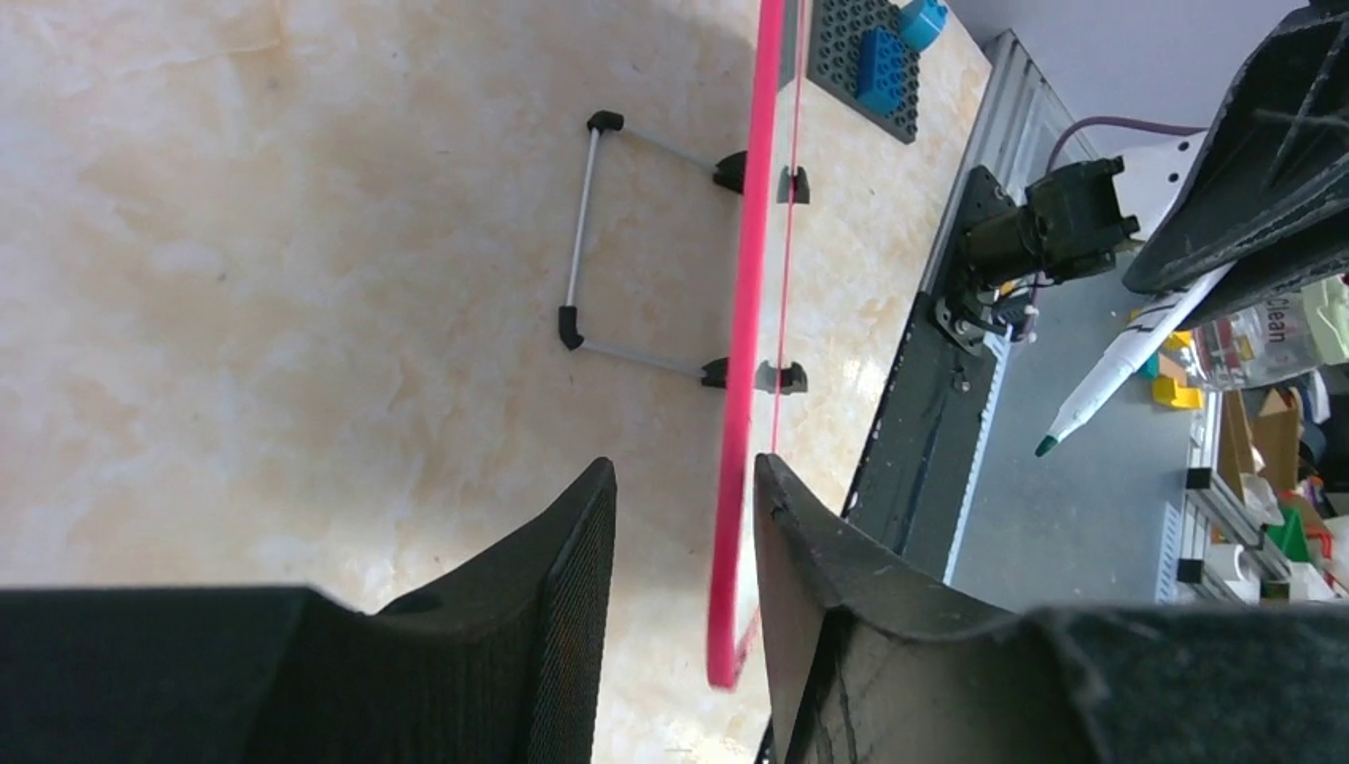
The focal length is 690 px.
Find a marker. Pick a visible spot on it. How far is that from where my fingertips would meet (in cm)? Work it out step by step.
Where the fingertips would meet: pixel (686, 471), depth ≈ 14.9 cm
Marker: pixel (1168, 309), depth ≈ 19.4 cm
Forward = object depth - fingertip depth = 19.4 - 14.9 = 4.5 cm
Right of the fingertips ≈ 13.8 cm
Down from the fingertips ≈ -4.0 cm
Straight-line distance = √(forward² + right² + down²) = √(4.5² + 13.8² + (-4.0)²) = 15.1 cm
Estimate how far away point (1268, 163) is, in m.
0.187
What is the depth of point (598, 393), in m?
0.411
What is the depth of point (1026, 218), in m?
0.582
